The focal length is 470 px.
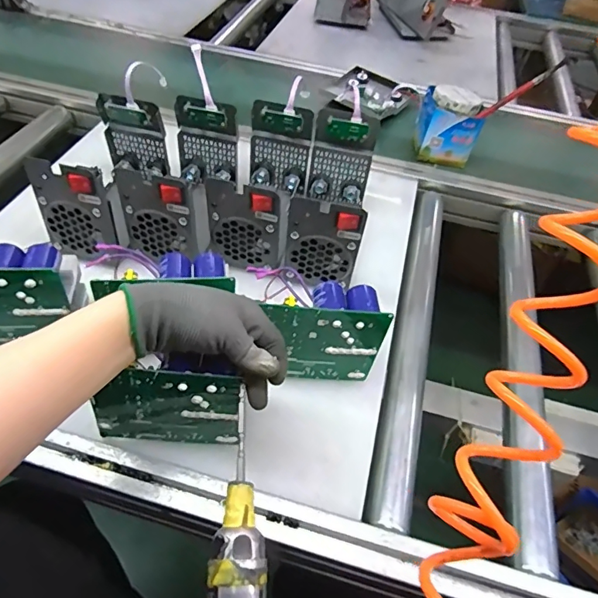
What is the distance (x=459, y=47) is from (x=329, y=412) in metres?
1.16

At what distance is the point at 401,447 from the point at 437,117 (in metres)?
0.57

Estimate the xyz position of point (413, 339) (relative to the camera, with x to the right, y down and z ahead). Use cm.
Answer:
(15.3, 5.4, 62.5)

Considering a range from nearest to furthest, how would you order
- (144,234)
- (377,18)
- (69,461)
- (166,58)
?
(69,461), (144,234), (166,58), (377,18)

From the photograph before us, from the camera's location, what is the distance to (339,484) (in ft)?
1.60

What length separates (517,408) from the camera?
1.059 feet

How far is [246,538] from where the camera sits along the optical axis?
337 mm

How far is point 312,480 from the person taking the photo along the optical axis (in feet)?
1.61

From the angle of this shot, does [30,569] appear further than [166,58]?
No

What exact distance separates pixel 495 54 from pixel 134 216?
1.15m

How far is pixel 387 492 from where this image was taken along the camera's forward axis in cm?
49.9

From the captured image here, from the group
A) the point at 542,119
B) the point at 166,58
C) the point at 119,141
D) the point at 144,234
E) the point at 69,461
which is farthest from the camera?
the point at 166,58

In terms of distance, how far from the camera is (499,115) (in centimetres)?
106.0

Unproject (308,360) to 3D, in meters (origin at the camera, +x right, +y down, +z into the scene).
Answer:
(0.010, 0.070, 0.527)

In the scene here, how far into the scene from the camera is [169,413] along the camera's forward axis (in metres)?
0.45

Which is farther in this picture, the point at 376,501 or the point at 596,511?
the point at 596,511

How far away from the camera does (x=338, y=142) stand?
71.3 centimetres

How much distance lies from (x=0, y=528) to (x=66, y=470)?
0.25m

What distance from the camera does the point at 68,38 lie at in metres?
1.15

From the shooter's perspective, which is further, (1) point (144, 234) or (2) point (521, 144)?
(2) point (521, 144)

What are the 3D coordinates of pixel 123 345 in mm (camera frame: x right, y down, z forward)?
(-136, 36, 363)

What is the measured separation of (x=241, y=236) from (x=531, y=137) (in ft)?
2.57

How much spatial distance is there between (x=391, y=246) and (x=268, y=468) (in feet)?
1.26
